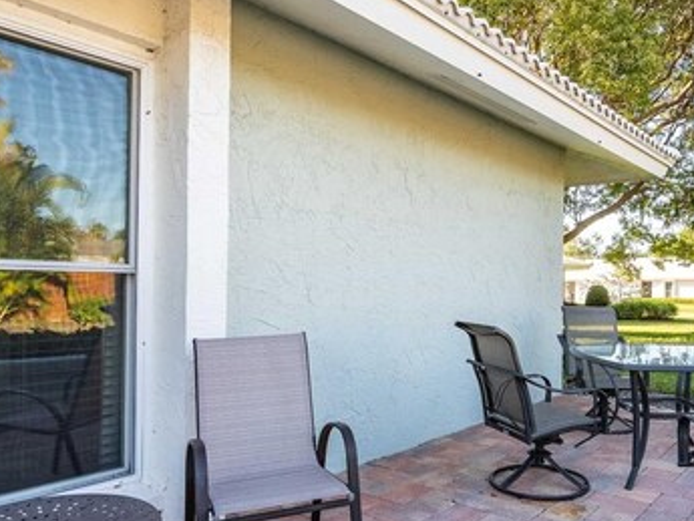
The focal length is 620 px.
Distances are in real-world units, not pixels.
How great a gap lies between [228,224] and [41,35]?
48.9 inches

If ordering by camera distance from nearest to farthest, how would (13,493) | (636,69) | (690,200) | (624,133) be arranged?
1. (13,493)
2. (624,133)
3. (636,69)
4. (690,200)

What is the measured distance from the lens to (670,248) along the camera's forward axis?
12.5 metres

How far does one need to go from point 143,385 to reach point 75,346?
40 centimetres

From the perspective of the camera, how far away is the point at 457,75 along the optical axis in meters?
4.58

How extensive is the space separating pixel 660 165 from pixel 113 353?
6547 millimetres

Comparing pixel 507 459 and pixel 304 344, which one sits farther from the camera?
pixel 507 459

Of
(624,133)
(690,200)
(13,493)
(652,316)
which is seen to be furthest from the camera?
(652,316)

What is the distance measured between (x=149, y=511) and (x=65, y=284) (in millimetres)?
1368

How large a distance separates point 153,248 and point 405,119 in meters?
2.42

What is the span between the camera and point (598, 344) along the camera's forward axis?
18.5 ft

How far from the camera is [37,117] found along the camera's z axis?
328 cm

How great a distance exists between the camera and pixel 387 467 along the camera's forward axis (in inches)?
185

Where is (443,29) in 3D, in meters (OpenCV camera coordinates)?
(0.65, -1.52, 4.10)

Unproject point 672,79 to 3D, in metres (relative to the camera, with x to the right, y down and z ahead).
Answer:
(5.90, -3.28, 10.61)

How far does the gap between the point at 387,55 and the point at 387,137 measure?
26.3 inches

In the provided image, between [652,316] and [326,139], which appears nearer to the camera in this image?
[326,139]

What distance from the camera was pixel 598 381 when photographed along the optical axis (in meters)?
5.21

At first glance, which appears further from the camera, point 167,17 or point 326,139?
point 326,139

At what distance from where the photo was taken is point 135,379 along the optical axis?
3594 millimetres

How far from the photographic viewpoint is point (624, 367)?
12.9 ft

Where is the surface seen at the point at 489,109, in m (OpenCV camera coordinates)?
(1.37, -1.42, 5.79)

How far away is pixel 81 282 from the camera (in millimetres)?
3428
